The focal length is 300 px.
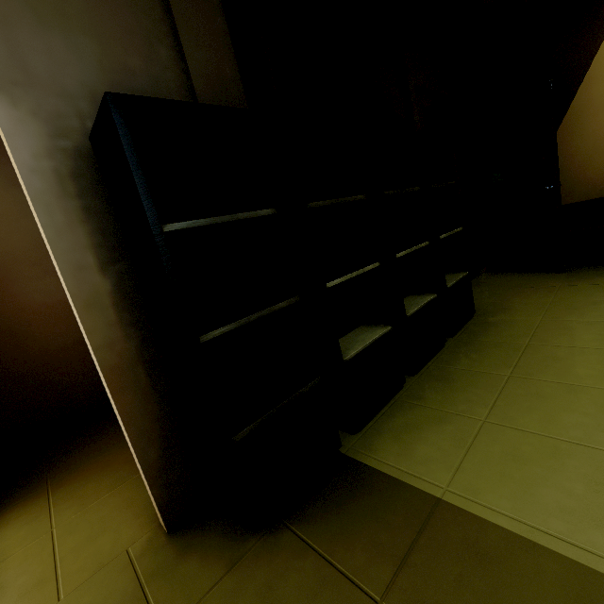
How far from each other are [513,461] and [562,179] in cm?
417

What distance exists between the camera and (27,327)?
2.62m

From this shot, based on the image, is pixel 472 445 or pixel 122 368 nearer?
pixel 122 368

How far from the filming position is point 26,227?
8.62ft

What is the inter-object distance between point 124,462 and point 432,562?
1911mm

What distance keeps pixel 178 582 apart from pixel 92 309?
110 cm

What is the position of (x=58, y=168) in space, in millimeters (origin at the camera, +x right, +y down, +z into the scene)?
(-911, -499, 1128)

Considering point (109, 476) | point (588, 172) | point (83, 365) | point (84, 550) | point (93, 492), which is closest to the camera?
point (84, 550)

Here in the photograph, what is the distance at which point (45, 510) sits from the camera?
1.74 meters

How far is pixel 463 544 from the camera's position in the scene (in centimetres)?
103

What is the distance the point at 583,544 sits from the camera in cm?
95

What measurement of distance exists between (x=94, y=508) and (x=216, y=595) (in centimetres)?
102

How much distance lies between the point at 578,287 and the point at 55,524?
4510 mm

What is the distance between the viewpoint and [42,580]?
130 cm

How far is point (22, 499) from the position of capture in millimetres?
1890

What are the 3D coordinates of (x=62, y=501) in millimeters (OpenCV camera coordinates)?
(-1406, 1173, 1774)

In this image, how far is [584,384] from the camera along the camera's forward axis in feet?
5.39

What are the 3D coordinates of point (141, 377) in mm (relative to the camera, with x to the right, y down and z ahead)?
(-695, 328, 1304)

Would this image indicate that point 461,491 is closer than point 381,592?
No

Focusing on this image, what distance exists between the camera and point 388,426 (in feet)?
5.61

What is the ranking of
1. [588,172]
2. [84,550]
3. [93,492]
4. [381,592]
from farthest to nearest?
1. [588,172]
2. [93,492]
3. [84,550]
4. [381,592]

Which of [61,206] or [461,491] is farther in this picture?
[461,491]

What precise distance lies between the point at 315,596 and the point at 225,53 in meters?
2.39
